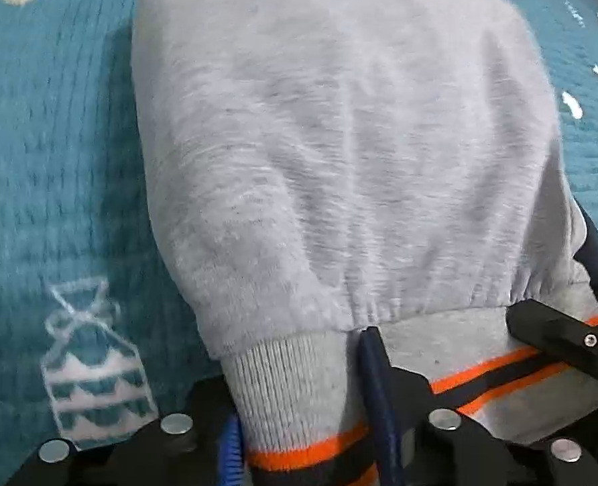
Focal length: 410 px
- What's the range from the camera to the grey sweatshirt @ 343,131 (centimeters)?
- About 12.9cm
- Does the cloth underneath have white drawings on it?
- Yes, it does.
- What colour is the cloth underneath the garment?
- Teal blue
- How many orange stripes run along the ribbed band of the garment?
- There are two orange stripes on the ribbed band.
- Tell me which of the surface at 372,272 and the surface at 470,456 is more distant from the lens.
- The surface at 372,272
